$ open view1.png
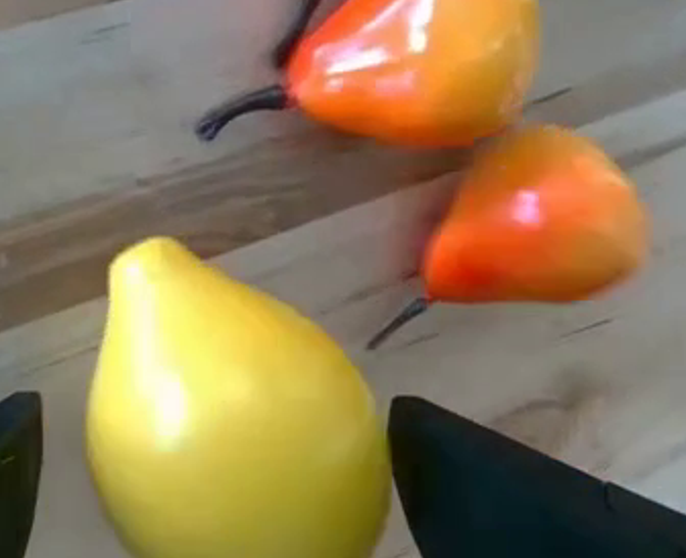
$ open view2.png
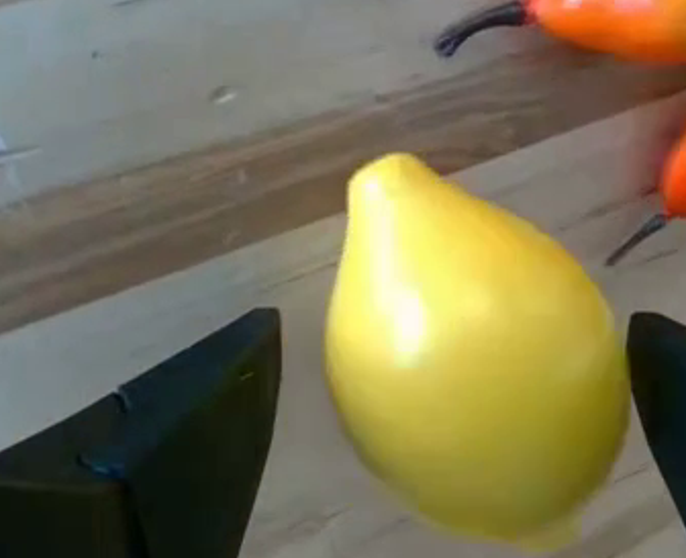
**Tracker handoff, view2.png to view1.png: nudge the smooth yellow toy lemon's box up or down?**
down

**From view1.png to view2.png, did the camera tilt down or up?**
down

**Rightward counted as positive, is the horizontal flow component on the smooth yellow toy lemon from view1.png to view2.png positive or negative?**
positive

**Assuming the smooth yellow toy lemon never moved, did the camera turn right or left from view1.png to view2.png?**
left

